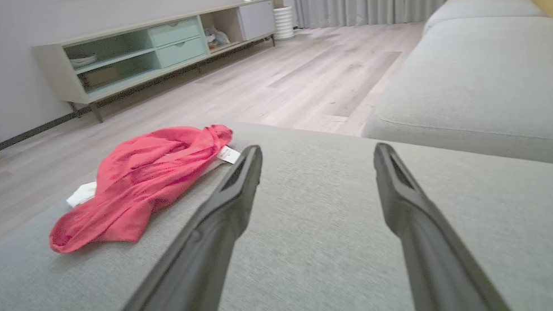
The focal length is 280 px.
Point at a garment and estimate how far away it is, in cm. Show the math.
Pixel: (139, 181)
Edges: (68, 253), (192, 127)
Apparent size = √((192 - 68)² + (253 - 127)²) = 177 px
Real size ≈ 23.3 cm
Depth = focal length · real size / apparent size = 280 · 23.3 / 177 = 36.9 cm
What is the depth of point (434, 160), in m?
0.364
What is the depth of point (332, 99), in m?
1.571
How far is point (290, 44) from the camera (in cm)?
312.6
